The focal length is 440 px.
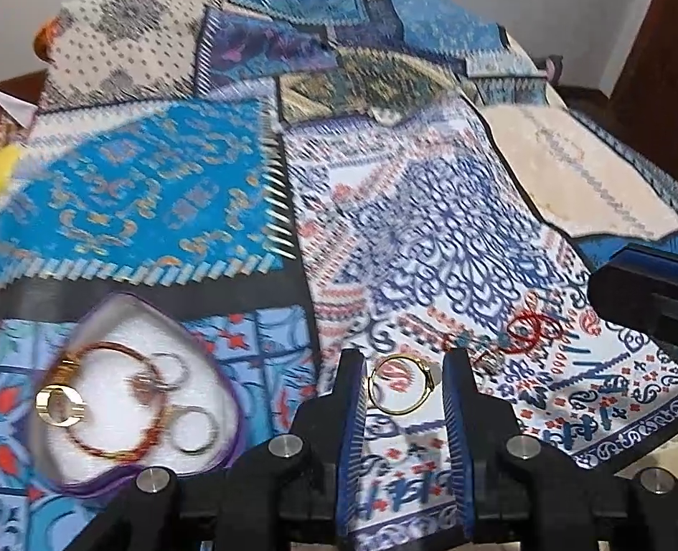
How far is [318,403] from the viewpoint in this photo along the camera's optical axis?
99 millimetres

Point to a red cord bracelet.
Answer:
[532, 329]

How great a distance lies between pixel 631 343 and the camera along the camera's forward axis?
0.601 ft

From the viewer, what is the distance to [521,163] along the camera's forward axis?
316mm

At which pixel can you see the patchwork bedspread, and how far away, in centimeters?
(441, 235), 22.8 centimeters

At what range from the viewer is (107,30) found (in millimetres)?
473

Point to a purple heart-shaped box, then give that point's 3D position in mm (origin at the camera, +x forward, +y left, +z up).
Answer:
(135, 384), at (183, 95, -50)

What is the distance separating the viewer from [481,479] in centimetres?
7.2

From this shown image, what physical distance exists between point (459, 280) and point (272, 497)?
0.162 metres

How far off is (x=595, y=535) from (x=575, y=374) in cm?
14.5

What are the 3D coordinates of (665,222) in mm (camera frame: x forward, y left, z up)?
(290, -268, 42)

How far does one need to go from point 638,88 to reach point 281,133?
211.5cm

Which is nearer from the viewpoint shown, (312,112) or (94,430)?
(94,430)

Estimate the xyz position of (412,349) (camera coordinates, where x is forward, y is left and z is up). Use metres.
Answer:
(0.189, -0.032, -0.032)

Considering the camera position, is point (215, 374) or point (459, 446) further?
point (215, 374)

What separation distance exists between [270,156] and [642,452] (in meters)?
0.301

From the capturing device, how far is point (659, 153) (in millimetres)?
1538

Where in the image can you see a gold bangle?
(399, 384)

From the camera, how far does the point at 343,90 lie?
452 millimetres

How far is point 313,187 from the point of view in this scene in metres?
0.313
